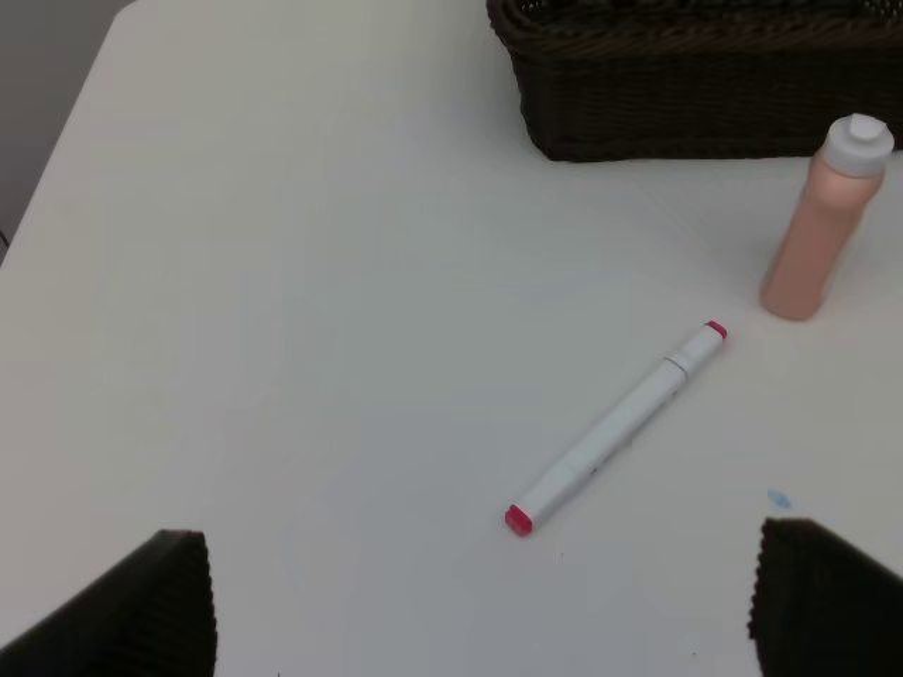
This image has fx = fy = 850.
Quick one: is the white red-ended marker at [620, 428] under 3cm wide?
yes
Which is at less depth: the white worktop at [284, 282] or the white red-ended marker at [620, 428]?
white red-ended marker
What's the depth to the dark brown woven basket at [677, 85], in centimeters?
45
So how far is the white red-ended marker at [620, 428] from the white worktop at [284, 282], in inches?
8
